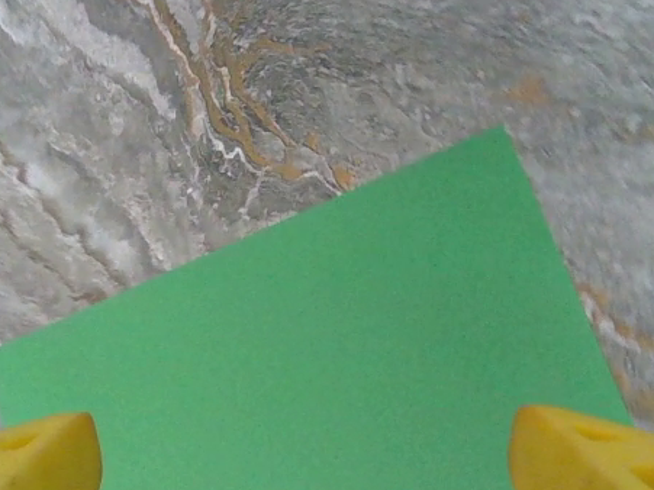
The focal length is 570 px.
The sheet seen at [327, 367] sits 0.157 m from the camera.
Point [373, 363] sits 0.152 m from the camera.
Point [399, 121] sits 0.142 m from the camera.
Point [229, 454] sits 0.171 m from the camera.
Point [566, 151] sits 0.131 m from the camera.
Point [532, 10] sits 0.129 m from the camera.
